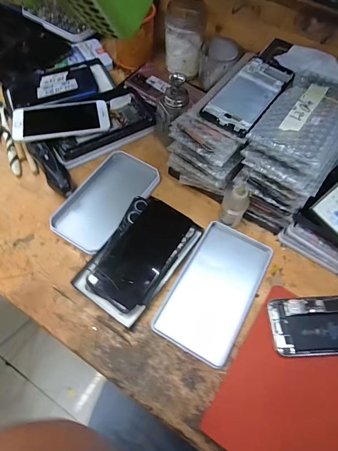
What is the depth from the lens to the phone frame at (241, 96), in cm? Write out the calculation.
Edge pixels: (272, 64), (219, 126)
Actual size across the view: about 11.4 cm
Apparent size = sqrt((272 - 219)^2 + (126 - 64)^2) = 82 px
Focal length: about 310 px
Depth = focal length * actual size / apparent size = 310 * 11.4 / 82 = 43.1 cm
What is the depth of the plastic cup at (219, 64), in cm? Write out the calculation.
Edge pixels: (237, 43), (199, 83)
Actual size across the view: about 10.5 cm
Apparent size = sqrt((237 - 199)^2 + (83 - 43)^2) = 55 px
Depth = focal length * actual size / apparent size = 310 * 10.5 / 55 = 59.2 cm
